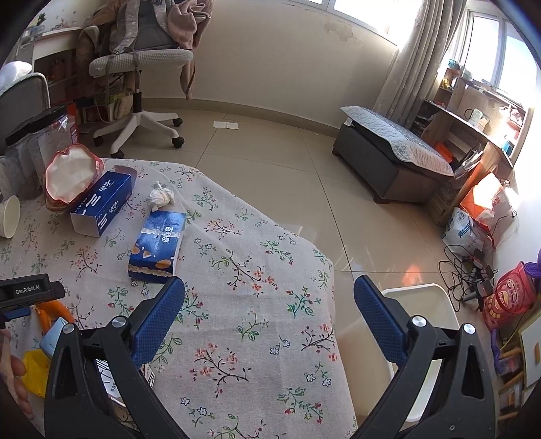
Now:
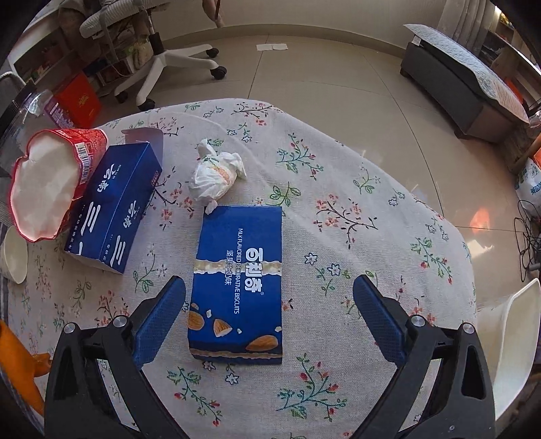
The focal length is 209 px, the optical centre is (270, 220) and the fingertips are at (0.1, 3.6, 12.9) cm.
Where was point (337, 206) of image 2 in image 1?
[220, 224]
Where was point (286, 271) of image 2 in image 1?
[183, 245]
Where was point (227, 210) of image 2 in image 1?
[161, 211]
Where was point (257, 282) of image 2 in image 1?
[167, 239]
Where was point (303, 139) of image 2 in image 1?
[210, 190]
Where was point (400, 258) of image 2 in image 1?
[250, 247]
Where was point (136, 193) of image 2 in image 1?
[119, 198]
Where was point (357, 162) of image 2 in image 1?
[241, 205]
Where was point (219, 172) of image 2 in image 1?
[161, 195]
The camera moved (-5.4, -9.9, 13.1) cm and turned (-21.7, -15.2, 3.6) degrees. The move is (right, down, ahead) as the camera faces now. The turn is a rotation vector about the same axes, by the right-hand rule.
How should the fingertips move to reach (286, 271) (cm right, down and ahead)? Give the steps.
In image 1: (183, 245)
Lens distortion: small
With the camera's turn undone = (183, 245) rotated by (21.7, 15.2, -3.6) degrees = (241, 169)
Shift in y = 169 − 271 = -102 px
Pixels from centre = 169 − 220 = -51 px
Depth = (focal length × move down − pixels from centre × move ahead) ÷ shift = (209 × (-9.9) − (-51) × 13.1) ÷ (-102) = (-2069.1 − (-668.1)) ÷ (-102) = -1401 ÷ (-102) = 13.7 cm
Right of the camera = (x − centre x) × depth ÷ focal length = (286 − 270) × 13.7 ÷ 209 = 1.0 cm
Down from the camera = (y − centre y) × depth ÷ focal length = (271 − 220) × 13.7 ÷ 209 = 3.3 cm
Offset = (right, down, depth) − fingertips = (1.0, 3.3, 13.7) − (0.1, 3.6, 12.9) = (0.9, -0.3, 0.8) cm
Between the fingers? maybe
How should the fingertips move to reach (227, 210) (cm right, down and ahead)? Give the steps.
In image 1: (161, 211)
Lens distortion: large, but it mostly cancels out here
With the camera's turn undone = (161, 211) rotated by (21.7, 15.2, -3.6) degrees = (216, 136)
Shift in y = 136 − 210 = -74 px
Pixels from centre = 136 − 220 = -84 px
Depth = (focal length × move down − pixels from centre × move ahead) ÷ shift = (209 × (-9.9) − (-84) × 13.1) ÷ (-74) = (-2069.1 − (-1100.4)) ÷ (-74) = -968.7 ÷ (-74) = 13.1 cm
Right of the camera = (x − centre x) × depth ÷ focal length = (227 − 270) × 13.1 ÷ 209 = -2.7 cm
Down from the camera = (y − centre y) × depth ÷ focal length = (210 − 220) × 13.1 ÷ 209 = -0.6 cm
Offset = (right, down, depth) − fingertips = (-2.7, -0.6, 13.1) − (0.1, 3.6, 12.9) = (-2.8, -4.2, 0.2) cm
Between the fingers? no
